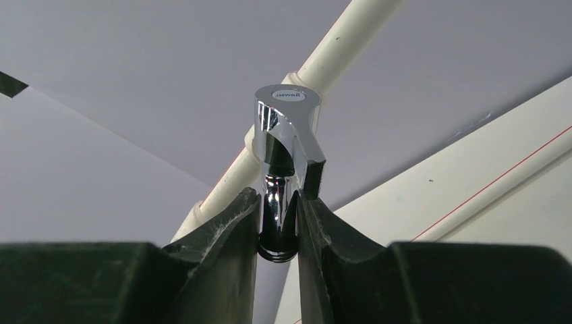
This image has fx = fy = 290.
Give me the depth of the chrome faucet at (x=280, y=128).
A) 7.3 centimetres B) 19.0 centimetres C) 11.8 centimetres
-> C
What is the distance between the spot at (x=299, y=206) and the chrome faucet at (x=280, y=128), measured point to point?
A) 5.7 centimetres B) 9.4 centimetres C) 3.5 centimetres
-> C
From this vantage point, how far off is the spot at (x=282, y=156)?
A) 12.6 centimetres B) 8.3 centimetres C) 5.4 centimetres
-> A
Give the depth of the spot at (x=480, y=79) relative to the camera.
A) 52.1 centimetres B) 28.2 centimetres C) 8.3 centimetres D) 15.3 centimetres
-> A
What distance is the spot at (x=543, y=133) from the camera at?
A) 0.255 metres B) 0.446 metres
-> B
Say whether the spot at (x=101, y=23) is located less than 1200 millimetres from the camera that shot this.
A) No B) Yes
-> B
